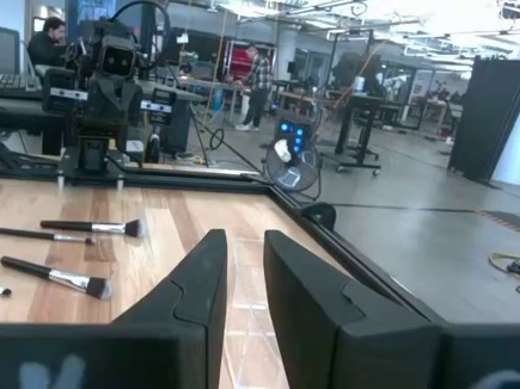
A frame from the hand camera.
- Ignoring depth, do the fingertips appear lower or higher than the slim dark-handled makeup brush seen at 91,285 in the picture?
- Higher
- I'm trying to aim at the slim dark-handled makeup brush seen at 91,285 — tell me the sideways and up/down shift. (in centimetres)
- 14 centimeters to the left; 20 centimeters down
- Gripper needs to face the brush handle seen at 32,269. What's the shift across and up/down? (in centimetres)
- 21 centimeters to the left; 19 centimeters down
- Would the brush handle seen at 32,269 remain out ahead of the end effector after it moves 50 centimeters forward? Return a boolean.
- False
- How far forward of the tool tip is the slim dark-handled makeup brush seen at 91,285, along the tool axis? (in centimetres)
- Approximately 25 centimeters
